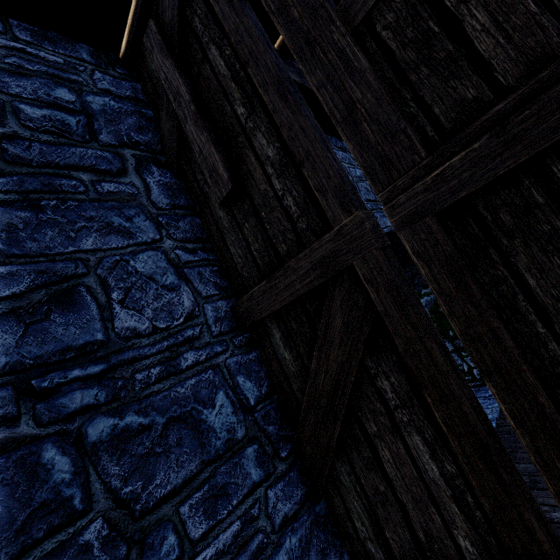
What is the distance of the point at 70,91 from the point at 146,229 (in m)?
1.34

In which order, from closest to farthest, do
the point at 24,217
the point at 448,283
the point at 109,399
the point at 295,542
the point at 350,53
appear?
the point at 448,283
the point at 350,53
the point at 109,399
the point at 24,217
the point at 295,542

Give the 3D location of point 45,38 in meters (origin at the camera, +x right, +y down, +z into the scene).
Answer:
(-1.98, -2.03, 2.36)

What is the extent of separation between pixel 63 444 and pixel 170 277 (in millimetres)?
1126

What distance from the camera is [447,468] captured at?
1437 millimetres

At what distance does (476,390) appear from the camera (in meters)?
5.84

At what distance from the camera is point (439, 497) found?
1490 millimetres

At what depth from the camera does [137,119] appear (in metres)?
2.61

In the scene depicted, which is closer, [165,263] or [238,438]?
[238,438]

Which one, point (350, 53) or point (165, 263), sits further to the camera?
point (165, 263)

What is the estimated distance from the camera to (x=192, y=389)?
6.04ft

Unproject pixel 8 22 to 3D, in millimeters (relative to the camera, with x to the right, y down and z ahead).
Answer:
(-2142, -2031, 2207)

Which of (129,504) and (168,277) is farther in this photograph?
(168,277)

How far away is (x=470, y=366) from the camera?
19.5 ft

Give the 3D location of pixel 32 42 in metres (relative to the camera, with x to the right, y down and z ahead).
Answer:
(-2.00, -1.92, 2.27)

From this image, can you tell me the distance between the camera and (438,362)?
1294 mm

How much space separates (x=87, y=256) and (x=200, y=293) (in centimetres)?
78

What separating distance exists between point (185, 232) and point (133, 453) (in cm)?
160

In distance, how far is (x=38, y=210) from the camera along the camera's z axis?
1743 mm

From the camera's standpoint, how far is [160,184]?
2.44 m

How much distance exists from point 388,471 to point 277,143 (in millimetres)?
2136

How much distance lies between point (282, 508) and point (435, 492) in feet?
3.20

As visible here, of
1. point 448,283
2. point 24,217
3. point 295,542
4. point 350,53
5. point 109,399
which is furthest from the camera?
point 295,542
